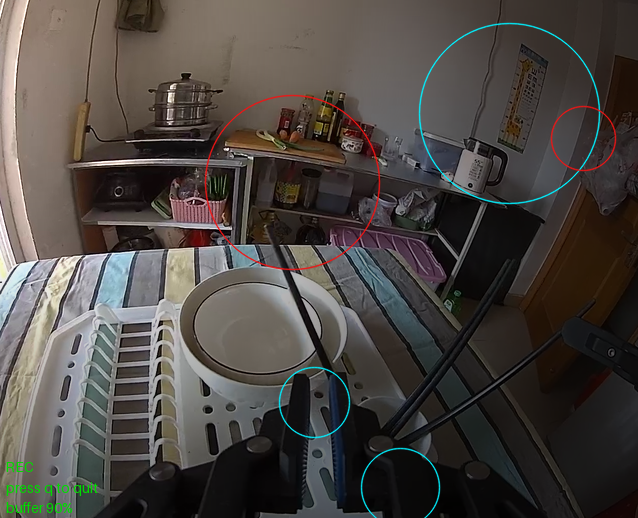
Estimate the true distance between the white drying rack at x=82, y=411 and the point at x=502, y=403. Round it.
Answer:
Estimated: 19 in.
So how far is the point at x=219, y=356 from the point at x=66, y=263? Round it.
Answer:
Around 14 in.
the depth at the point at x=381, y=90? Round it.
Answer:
The point at x=381, y=90 sits about 53 in away.
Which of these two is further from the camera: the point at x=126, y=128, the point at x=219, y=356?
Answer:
The point at x=126, y=128 is the more distant one.
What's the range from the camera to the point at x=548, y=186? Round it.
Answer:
Close to 61 in.
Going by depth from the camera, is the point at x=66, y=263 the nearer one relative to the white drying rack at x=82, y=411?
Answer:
Nope
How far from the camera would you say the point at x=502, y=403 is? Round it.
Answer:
Roughly 13 in.
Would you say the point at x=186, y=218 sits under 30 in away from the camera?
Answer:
Nope
